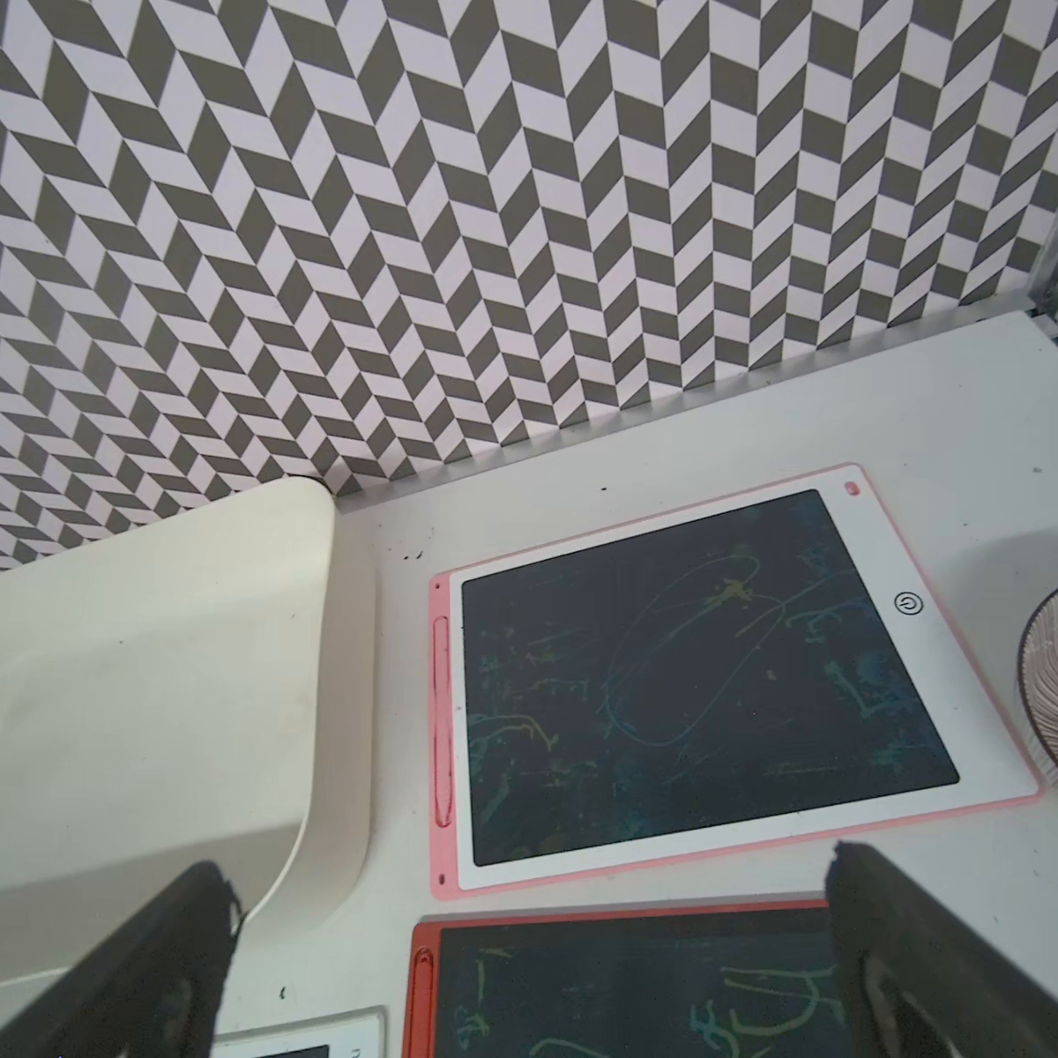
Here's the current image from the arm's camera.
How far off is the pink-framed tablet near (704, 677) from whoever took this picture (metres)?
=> Depth: 0.324 m.
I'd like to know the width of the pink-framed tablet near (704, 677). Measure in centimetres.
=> Approximately 18.8 cm.
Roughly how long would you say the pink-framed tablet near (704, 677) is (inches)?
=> It's about 11.1 in long.
